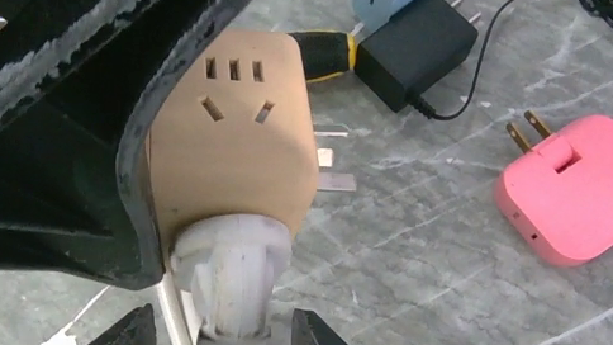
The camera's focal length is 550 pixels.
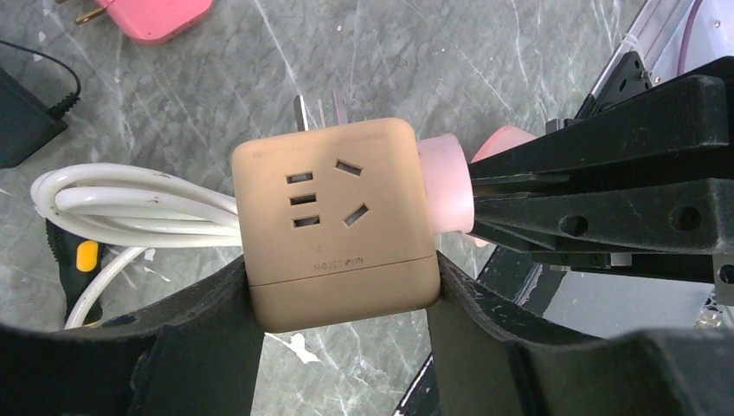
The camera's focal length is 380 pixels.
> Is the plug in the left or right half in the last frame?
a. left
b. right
a
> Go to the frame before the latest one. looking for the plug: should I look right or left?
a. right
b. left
a
